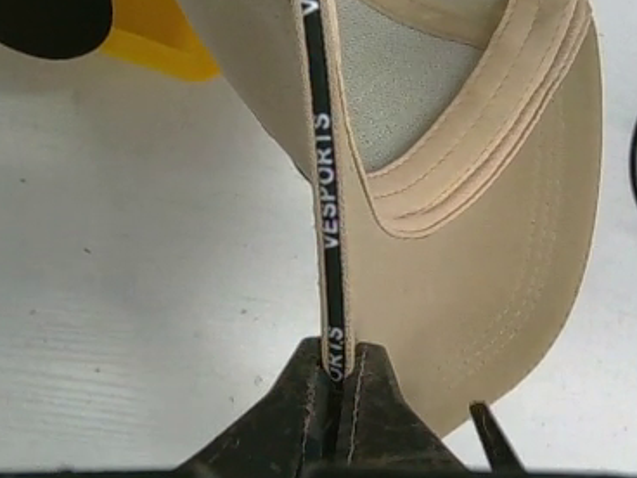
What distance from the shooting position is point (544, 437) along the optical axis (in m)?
0.510

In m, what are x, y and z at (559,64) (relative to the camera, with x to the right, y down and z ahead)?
(0.086, -0.062, 0.239)

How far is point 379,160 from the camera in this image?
0.228 metres

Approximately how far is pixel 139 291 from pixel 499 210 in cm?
22.9

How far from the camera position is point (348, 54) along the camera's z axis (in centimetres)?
23.4

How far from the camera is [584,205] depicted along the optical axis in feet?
0.825

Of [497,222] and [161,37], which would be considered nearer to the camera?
[497,222]

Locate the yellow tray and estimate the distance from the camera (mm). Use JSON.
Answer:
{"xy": [153, 44], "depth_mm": 325}

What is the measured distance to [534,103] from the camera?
238 millimetres

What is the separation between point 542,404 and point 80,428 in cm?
32.9

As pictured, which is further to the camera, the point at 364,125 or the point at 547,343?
the point at 547,343

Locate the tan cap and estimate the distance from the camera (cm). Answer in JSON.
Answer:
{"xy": [490, 241], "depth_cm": 24.1}

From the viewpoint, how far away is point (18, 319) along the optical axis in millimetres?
373

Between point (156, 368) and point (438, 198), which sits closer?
point (438, 198)

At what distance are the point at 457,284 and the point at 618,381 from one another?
37.2 cm

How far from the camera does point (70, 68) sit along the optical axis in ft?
1.215

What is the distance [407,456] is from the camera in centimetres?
8.2

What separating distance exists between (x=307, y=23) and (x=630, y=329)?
50.8cm

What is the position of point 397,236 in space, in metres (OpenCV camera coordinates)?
(0.025, -0.001, 0.212)
